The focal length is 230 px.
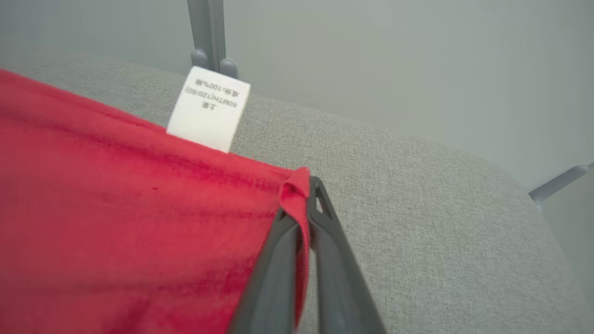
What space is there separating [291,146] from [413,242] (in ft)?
0.431

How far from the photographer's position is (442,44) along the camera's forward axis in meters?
0.420

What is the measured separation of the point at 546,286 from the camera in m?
0.190

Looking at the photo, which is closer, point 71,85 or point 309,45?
point 71,85

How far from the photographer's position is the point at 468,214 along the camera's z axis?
0.217 metres

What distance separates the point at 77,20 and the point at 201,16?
32.6cm

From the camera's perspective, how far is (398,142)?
27.2cm

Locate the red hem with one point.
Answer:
(295,190)

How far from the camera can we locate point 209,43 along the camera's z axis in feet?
1.654

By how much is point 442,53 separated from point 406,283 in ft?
1.479

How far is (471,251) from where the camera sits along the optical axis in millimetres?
191

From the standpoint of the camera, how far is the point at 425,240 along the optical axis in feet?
0.611

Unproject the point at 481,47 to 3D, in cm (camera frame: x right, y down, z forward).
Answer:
(34.1, -22.0, 41.0)

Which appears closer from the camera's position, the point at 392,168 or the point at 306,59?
the point at 392,168

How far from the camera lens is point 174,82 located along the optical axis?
24.9 centimetres

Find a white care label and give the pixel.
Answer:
(209, 109)

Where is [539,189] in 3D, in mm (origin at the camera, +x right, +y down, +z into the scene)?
(741, 72, 669)

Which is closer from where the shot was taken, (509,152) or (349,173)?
(349,173)

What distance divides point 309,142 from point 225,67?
40.6cm
